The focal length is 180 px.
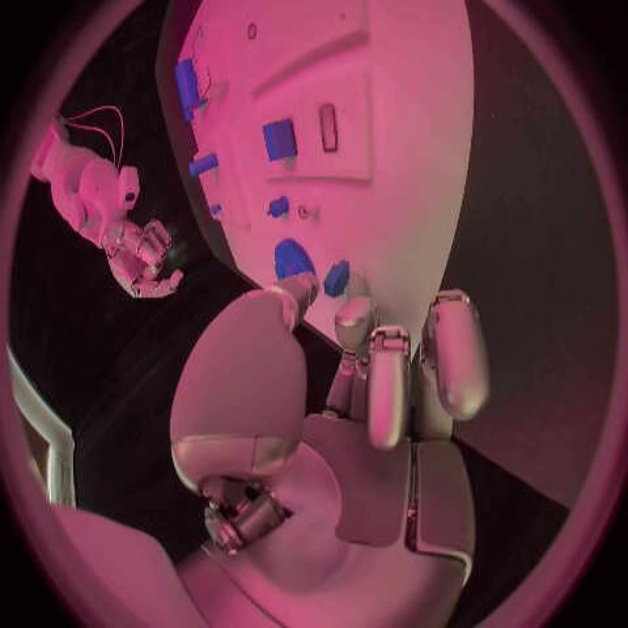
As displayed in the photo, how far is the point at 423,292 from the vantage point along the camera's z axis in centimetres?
12.6

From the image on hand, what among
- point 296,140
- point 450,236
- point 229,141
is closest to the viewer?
point 450,236

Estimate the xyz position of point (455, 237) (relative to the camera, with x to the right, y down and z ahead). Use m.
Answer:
(0.088, -0.039, 0.089)

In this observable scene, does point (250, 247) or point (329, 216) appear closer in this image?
point (329, 216)

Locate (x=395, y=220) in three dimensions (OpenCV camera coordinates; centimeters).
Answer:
(5.5, -5.3, 11.1)

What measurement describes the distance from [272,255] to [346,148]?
18.2 centimetres

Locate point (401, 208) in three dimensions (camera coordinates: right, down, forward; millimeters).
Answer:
(56, -57, 104)

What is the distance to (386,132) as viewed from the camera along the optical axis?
81 millimetres

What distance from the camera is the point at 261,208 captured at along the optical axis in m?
0.211

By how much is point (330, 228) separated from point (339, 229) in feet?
0.034

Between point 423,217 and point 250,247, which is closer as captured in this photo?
point 423,217

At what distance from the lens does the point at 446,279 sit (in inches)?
4.23

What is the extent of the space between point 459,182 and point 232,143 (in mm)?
244

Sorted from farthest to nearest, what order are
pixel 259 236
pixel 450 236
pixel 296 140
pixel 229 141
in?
pixel 259 236
pixel 229 141
pixel 296 140
pixel 450 236

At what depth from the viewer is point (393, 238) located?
12.1 centimetres

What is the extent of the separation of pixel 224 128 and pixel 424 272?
27.0cm

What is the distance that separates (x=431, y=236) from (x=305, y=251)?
0.442ft

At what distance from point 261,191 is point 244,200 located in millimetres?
53

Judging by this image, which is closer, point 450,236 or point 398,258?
point 450,236

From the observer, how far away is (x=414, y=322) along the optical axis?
5.81 inches

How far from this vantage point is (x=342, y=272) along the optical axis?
16.2cm

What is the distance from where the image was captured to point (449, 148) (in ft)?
0.213

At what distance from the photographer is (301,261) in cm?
19.4
